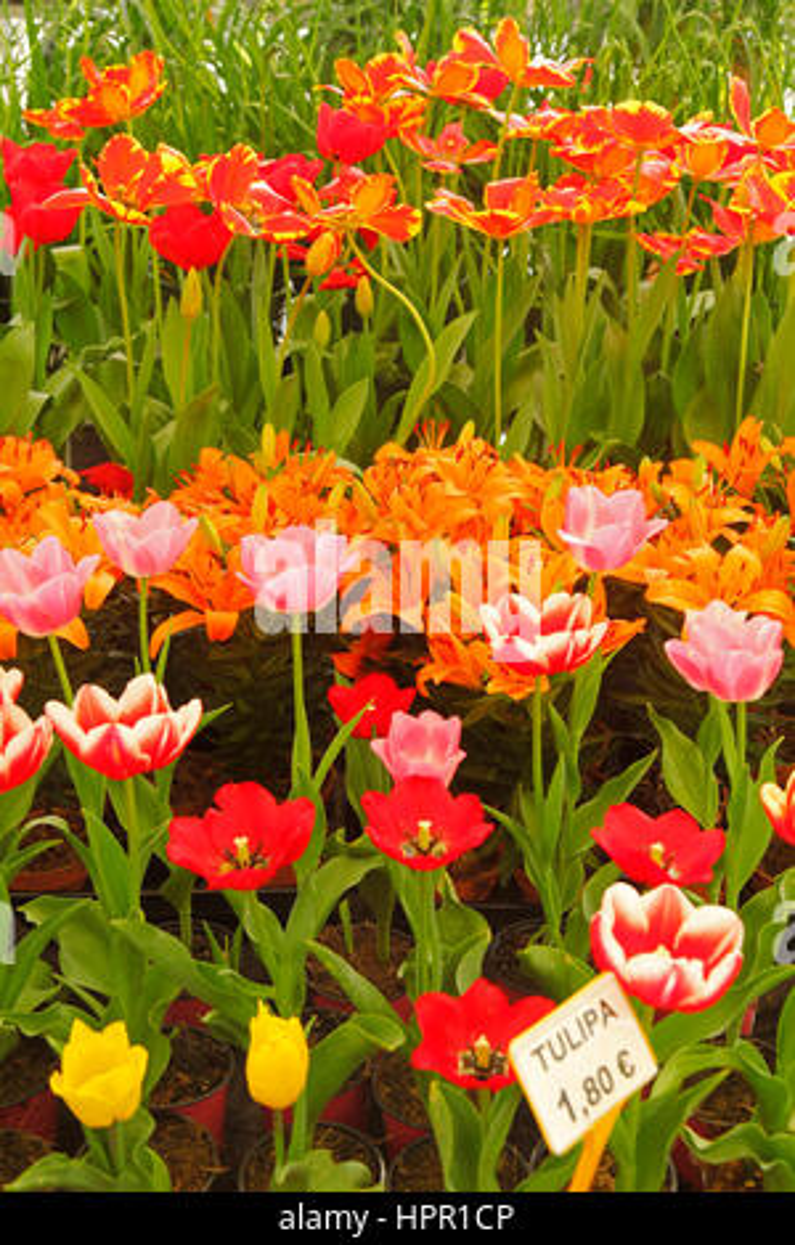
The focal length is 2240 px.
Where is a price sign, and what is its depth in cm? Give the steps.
Position in the image: (581, 1060)
Opposite edges: (544, 1137), (621, 989)
Apparent size = √((621 - 544)² + (1137 - 989)²) = 167 px
Physical size ≈ 9.4 cm
Depth = focal length × physical size / apparent size = 2240 × 9.4 / 167 = 126.1 cm
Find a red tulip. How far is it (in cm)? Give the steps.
Position in the image: (666, 946)
Opposite edges: (592, 920), (738, 973)
Apparent size = √((738 - 592)² + (973 - 920)²) = 155 px
Physical size ≈ 9.0 cm
Depth = focal length × physical size / apparent size = 2240 × 9.0 / 155 = 130.1 cm
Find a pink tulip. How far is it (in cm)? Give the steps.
Position in the image: (125, 727)
Opposite edges: (51, 721), (197, 727)
Apparent size = √((197 - 51)² + (727 - 721)²) = 146 px
Physical size ≈ 9.5 cm
Depth = focal length × physical size / apparent size = 2240 × 9.5 / 146 = 145.8 cm
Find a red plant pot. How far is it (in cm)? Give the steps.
Position in the image: (205, 1103)
Opposite edges: (155, 1116), (234, 1068)
Apparent size = √((234 - 155)² + (1116 - 1068)²) = 92 px
Physical size ≈ 6.7 cm
Depth = focal length × physical size / apparent size = 2240 × 6.7 / 92 = 163.1 cm
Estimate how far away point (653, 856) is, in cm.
146.4
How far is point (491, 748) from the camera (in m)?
1.860
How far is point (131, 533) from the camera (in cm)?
162.8
